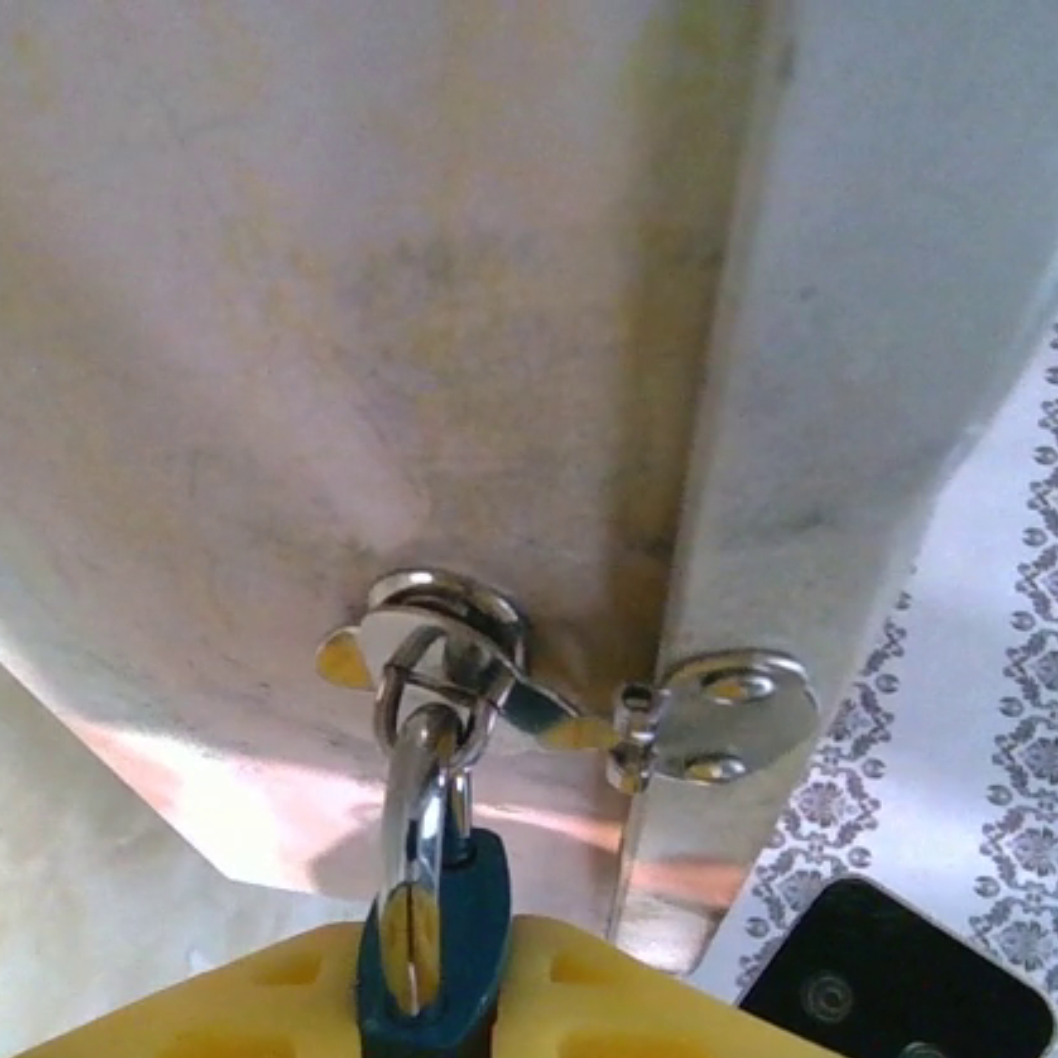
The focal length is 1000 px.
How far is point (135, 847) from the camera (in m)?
0.179
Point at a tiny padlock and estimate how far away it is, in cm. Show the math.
Location: (433, 940)
Edges: (361, 954), (504, 966)
Apparent size = sqrt((504 - 361)**2 + (966 - 954)**2) = 144 px
Actual size ~ 1.0 cm
Distance = focal length * actual size / apparent size = 1000 * 1.0 / 144 = 6.9 cm
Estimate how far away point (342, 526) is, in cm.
6.6
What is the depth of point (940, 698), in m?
0.668
